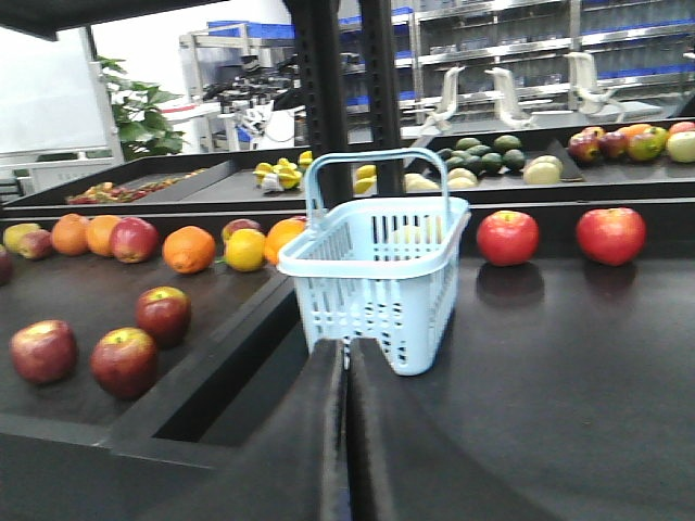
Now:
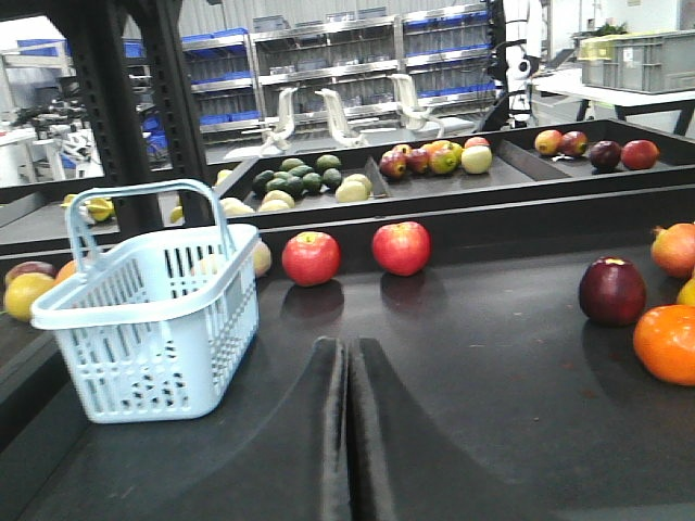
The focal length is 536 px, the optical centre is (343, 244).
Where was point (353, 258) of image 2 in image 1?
[547, 242]
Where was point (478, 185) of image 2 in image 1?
[686, 174]
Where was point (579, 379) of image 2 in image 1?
out of view
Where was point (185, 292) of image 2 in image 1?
[388, 258]
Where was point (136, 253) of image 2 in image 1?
[348, 217]
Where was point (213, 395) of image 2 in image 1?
[427, 358]
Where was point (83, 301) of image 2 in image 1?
[311, 255]
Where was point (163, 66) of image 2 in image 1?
[376, 41]
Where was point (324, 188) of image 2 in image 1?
[504, 169]
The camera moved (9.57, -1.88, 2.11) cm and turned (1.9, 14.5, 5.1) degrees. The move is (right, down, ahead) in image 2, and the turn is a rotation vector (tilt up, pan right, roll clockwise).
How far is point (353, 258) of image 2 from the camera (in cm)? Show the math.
In image 1: (547, 242)
Lens distortion: small
Without the rotation = (547, 242) rotated by (-1.9, -14.5, -5.1) degrees = (403, 248)
Disparity in x = 403 − 353 = 50 px
Pixels from centre = 403 − 343 = 60 px
Depth = (focal length × move right − pixels from centre × move ahead) ÷ disparity = (536 × 9.57 − 60 × 2.11) ÷ 50 = (5129.52 − 126.6) ÷ 50 = 5002.92 ÷ 50 = 100.1 cm
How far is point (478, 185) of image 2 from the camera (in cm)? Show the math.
In image 1: (686, 174)
Lens distortion: small
Without the rotation = (686, 174) rotated by (-1.9, -14.5, -5.1) degrees = (512, 178)
Disparity in x = 512 − 478 = 34 px
Pixels from centre = 512 − 343 = 169 px
Depth = (focal length × move right − pixels from centre × move ahead) ÷ disparity = (536 × 9.57 − 169 × 2.11) ÷ 34 = (5129.52 − 356.59) ÷ 34 = 4772.93 ÷ 34 = 140.4 cm
